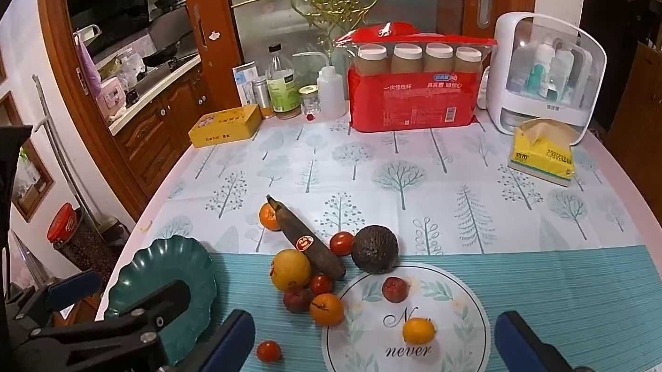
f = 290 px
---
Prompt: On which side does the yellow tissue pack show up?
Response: Right

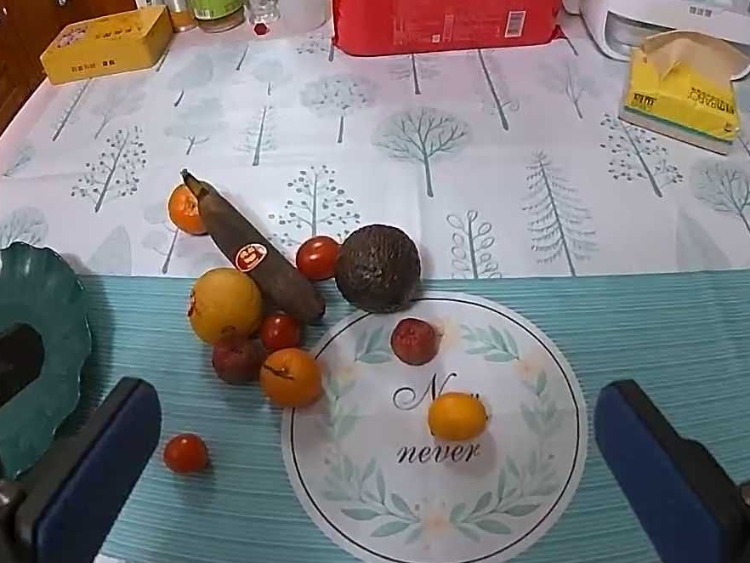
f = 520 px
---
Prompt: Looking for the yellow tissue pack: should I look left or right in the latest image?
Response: Right

